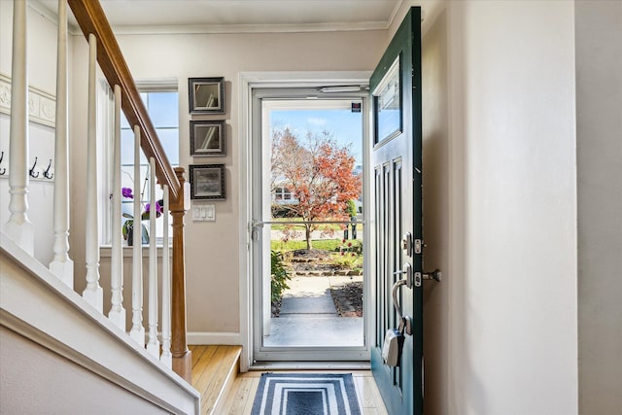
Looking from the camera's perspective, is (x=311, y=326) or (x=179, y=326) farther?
(x=311, y=326)

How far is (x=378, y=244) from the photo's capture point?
8.16ft

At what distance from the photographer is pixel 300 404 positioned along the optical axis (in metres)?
2.35

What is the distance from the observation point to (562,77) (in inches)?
34.5

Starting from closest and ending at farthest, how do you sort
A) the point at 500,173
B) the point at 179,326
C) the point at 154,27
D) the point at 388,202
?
the point at 500,173
the point at 179,326
the point at 388,202
the point at 154,27

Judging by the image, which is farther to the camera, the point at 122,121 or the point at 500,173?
the point at 122,121

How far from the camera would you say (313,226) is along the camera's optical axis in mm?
2973

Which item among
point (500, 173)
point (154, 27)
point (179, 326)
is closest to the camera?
point (500, 173)

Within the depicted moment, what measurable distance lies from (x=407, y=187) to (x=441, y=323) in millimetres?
607

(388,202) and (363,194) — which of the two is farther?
(363,194)

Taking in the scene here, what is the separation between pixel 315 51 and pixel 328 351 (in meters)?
2.22

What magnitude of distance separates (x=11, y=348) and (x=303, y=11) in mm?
2466

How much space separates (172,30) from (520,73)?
8.15ft

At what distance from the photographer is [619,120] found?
82cm

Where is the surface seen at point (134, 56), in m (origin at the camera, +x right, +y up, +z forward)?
(-1.27, 1.09, 2.81)

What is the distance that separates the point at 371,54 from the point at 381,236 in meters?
1.32

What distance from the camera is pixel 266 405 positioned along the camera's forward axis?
234 cm

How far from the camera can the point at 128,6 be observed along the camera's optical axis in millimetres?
2512

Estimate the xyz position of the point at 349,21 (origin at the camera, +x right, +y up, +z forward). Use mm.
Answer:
(269, 1301, 2727)

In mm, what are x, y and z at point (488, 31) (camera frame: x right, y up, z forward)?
(573, 569, 1258)

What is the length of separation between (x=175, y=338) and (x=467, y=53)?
5.36ft

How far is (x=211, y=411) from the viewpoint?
1.97 meters

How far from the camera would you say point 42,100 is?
2.50 metres
